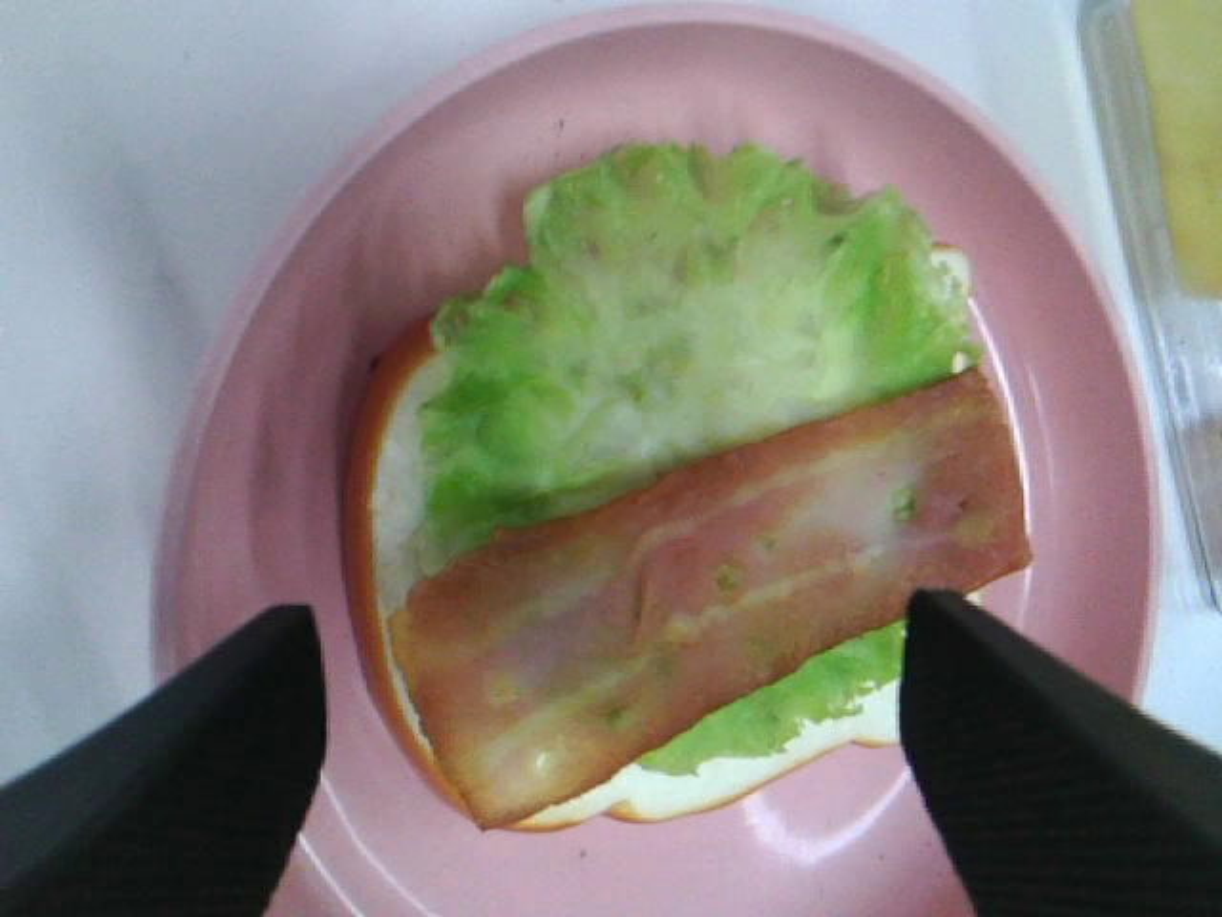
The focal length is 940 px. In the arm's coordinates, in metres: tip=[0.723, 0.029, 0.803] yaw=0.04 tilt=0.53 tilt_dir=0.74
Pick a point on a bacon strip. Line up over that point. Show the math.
Bacon strip: pixel (575, 640)
Where the gripper would land: (514, 606)
Error right in the image ~ 0.011 m
Error up in the image ~ -0.006 m
Image right, in the arm's axes = (cos(yaw), sin(yaw)) = (cos(0.04), sin(0.04)) = (0.999, 0.040)
Image up, in the arm's axes = (-sin(yaw), cos(yaw)) = (-0.040, 0.999)
Move = error right * image right + error up * image up = 0.011 * (0.999, 0.040) + (-0.006) * (-0.040, 0.999) = (0.011, -0.006) m
New position = tip + move = (0.723, 0.029) + (0.011, -0.006) = (0.734, 0.023) m
Length of the move = sqrt(0.011**2 + (-0.006)**2) = 0.013 m
Lined up before moving (within 0.02 m)? 0.013 < 0.02, so yes
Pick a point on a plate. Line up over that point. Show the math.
Plate: pixel (413, 220)
Where the gripper would land: (514, 606)
Error right in the image ~ -0.012 m
Error up in the image ~ 0.064 m
Image right, in the arm's axes = (cos(yaw), sin(yaw)) = (cos(0.04), sin(0.04)) = (0.999, 0.040)
Image up, in the arm's axes = (-sin(yaw), cos(yaw)) = (-0.040, 0.999)
Move = error right * image right + error up * image up = -0.012 * (0.999, 0.040) + 0.064 * (-0.040, 0.999) = (-0.015, 0.063) m
New position = tip + move = (0.723, 0.029) + (-0.015, 0.063) = (0.708, 0.092) m
Length of the move = sqrt((-0.015)**2 + 0.063**2) = 0.065 m
Lined up before moving (within 0.02 m)? 0.065 >= 0.02, so no
